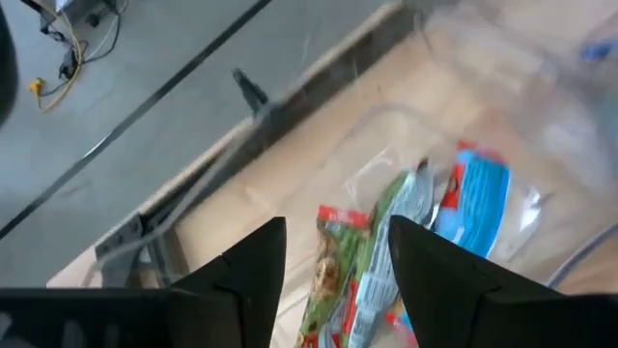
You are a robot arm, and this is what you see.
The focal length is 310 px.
If the gripper ignored the item closer to the image's top edge, which of the bright blue bar at (477, 197) or the green-and-red bar at (338, 275) would it pick?
=> The green-and-red bar
A pointer held at the green-and-red bar at (338, 275) should indicate the bright blue bar at (477, 197). Which way in the image does it aim horizontally, left or right?
=> Right
If only the right half of the picture were kept, would the bright blue bar at (477, 197) be cropped out?
=> No
